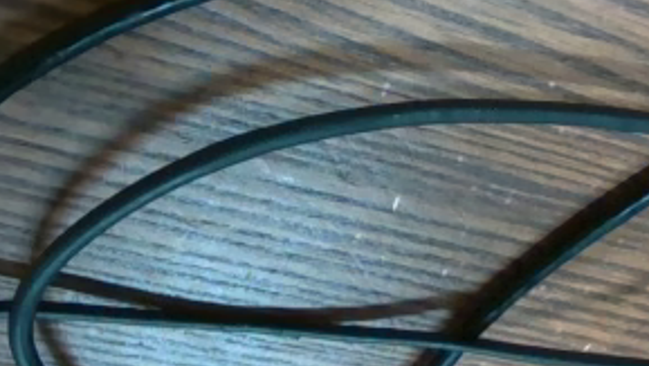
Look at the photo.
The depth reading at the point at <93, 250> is 14 cm.
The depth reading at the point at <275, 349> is 16 cm.
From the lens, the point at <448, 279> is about 15 cm away.
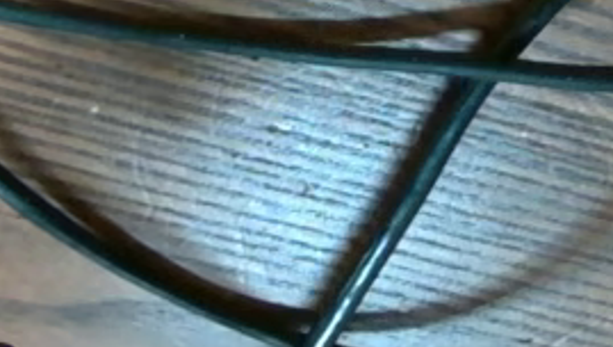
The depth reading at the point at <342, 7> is 11 cm.
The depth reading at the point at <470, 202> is 12 cm.
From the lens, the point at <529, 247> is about 12 cm away.
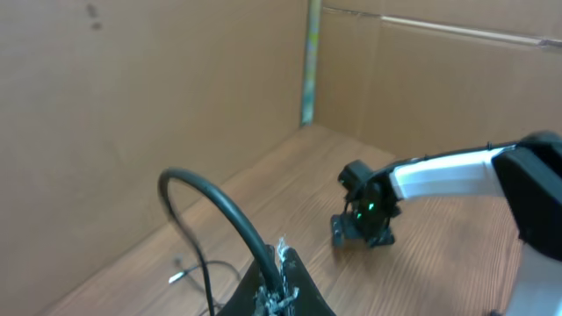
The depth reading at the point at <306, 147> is 107 cm.
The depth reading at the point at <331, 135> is 113 cm.
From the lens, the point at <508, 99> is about 73 cm away.
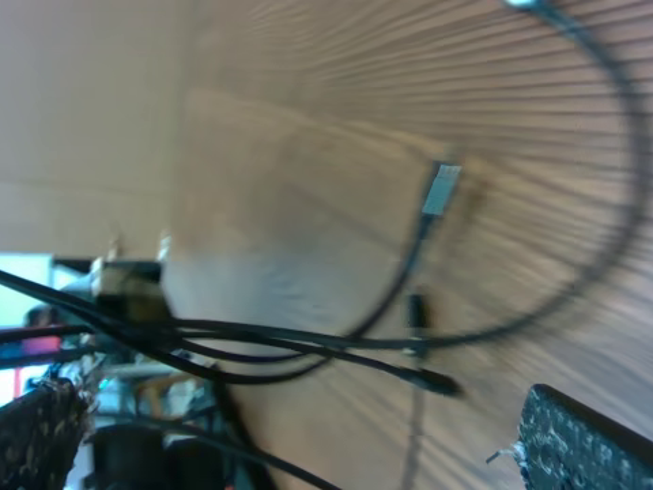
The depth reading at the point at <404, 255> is 31 cm.
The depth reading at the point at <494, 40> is 25 cm.
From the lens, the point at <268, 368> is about 48 cm away.
